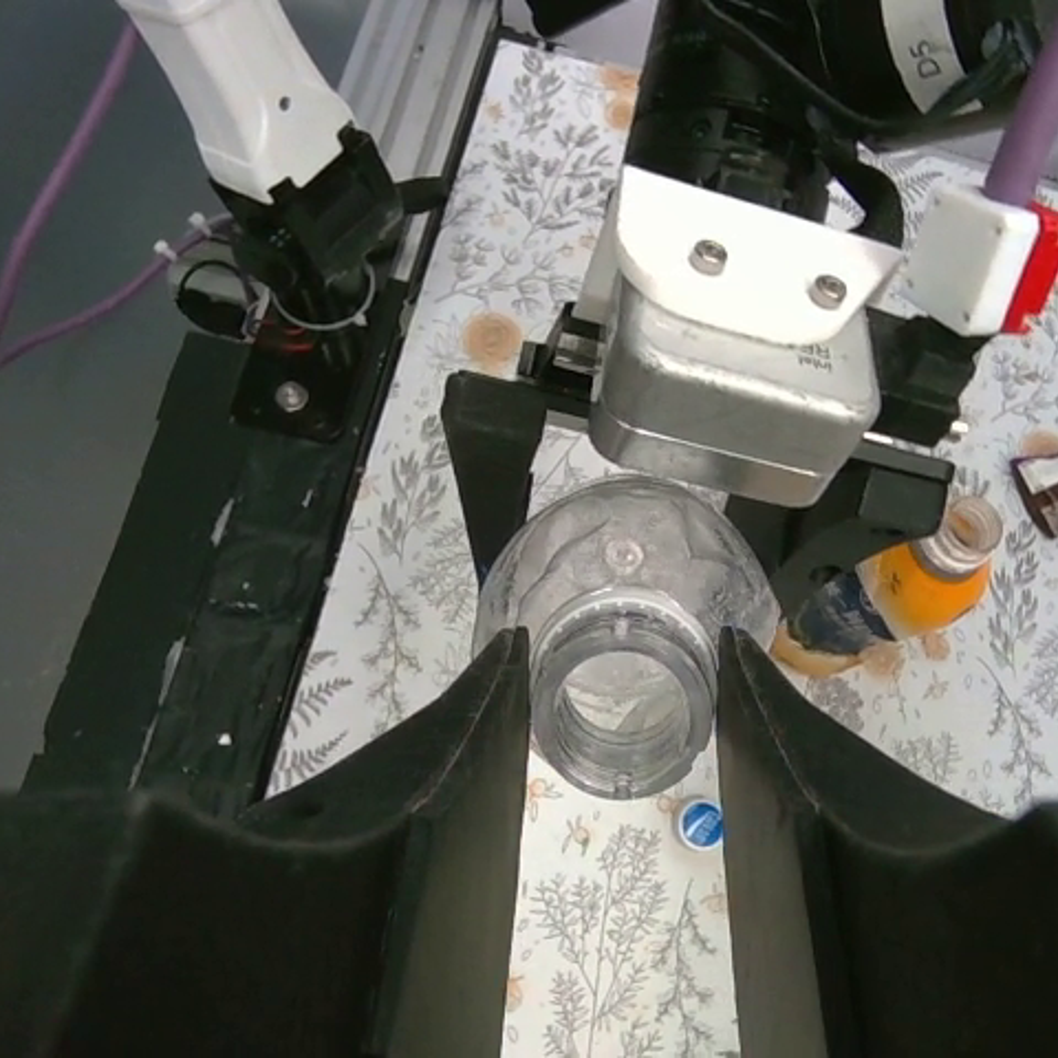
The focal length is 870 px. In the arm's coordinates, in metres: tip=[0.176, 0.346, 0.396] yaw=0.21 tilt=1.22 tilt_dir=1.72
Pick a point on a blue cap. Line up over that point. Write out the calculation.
Blue cap: pixel (702, 816)
Where the gripper would land: (627, 649)
Gap right in the picture ≈ 0.101 m
Gap up in the picture ≈ -0.015 m
Picture right, in the arm's axes = (cos(yaw), sin(yaw)) = (cos(0.21), sin(0.21)) = (0.978, 0.208)
Picture up, in the arm's axes = (-sin(yaw), cos(yaw)) = (-0.208, 0.978)
Move = gap right · picture right + gap up · picture up = 0.101 · (0.978, 0.208) + (-0.015) · (-0.208, 0.978) = (0.102, 0.006) m
Target = tip + move = (0.176, 0.346) + (0.102, 0.006) = (0.278, 0.352) m
Distance to move = √(0.102² + 0.006²) = 0.102 m
Lined up to begin with (within 0.02 m)? 0.102 ≥ 0.02, so no
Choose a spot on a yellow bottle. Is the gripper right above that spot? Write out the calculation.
Yellow bottle: pixel (911, 589)
Where the gripper would land: (627, 649)
Gap right in the picture ≈ 0.157 m
Gap up in the picture ≈ 0.076 m
Picture right, in the arm's axes = (cos(yaw), sin(yaw)) = (cos(0.21), sin(0.21)) = (0.978, 0.208)
Picture up, in the arm's axes = (-sin(yaw), cos(yaw)) = (-0.208, 0.978)
Move = gap right · picture right + gap up · picture up = 0.157 · (0.978, 0.208) + 0.076 · (-0.208, 0.978) = (0.138, 0.107) m
Target = tip + move = (0.176, 0.346) + (0.138, 0.107) = (0.314, 0.453) m
Distance to move = √(0.138² + 0.107²) = 0.175 m
Lined up (within 0.02 m)? 0.175 ≥ 0.02, so no
